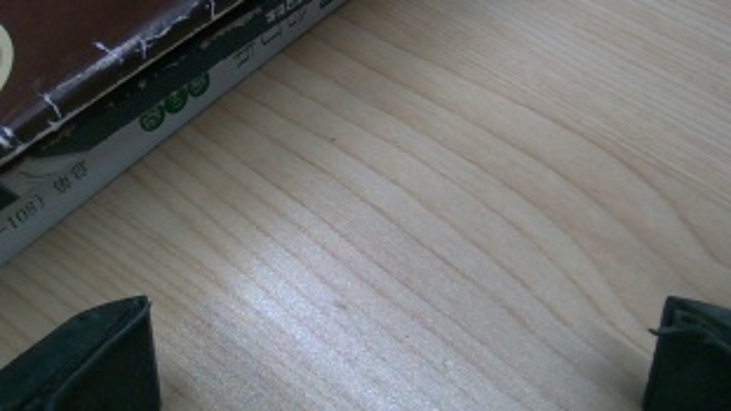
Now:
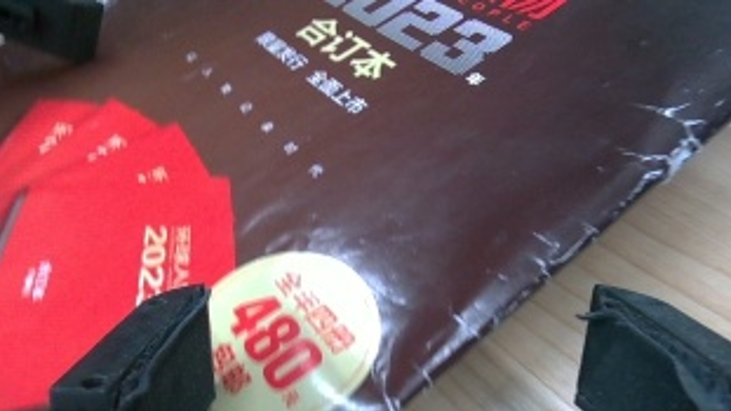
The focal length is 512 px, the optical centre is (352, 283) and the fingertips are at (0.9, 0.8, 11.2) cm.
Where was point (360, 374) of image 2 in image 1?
out of view
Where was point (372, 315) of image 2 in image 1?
[5, 57]
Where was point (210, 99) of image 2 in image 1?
out of view
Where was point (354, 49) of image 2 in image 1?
out of view
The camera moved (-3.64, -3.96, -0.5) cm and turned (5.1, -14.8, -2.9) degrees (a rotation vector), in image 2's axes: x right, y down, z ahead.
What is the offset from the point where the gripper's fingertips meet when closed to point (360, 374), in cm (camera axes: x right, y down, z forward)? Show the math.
Same point in image 1: out of view, so can't triangulate
Estimated depth ~ 10.2 cm
Right of the camera = (x - centre x) * depth / focal length = (360 - 352) * 10.2 / 512 = 0.2 cm
Down from the camera = (y - centre y) * depth / focal length = (374 - 283) * 10.2 / 512 = 1.8 cm
From the fingertips = (right, down, depth) - fingertips = (0.2, 1.8, 10.2) - (0.9, 0.8, 11.2) = (-0.7, 1.0, -1.0) cm
Would the fingertips close on that exact spot? yes
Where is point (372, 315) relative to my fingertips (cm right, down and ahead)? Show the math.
Same point in image 1: (5, 57)
Lens distortion: small
Without the rotation = (5, 57) rotated by (-5.1, 14.8, 2.9) degrees = (189, 121)
Shift in y = 121 - 315 = -194 px
Pixels from centre = 121 - 283 = -162 px
Depth = (focal length * move down - pixels from centre * move ahead) / shift = (512 * (-3.96) - (-162) * (-0.5)) / (-194) = (-2027.52 - 81) / (-194) = -2108.52 / (-194) = 10.9 cm
Right of the camera = (x - centre x) * depth / focal length = (372 - 352) * 10.9 / 512 = 0.4 cm
Down from the camera = (y - centre y) * depth / focal length = (315 - 283) * 10.9 / 512 = 0.7 cm
From the fingertips = (right, down, depth) - fingertips = (0.4, 0.7, 10.9) - (0.9, 0.8, 11.2) = (-0.5, -0.1, -0.3) cm
Would the fingertips close on that exact spot? yes
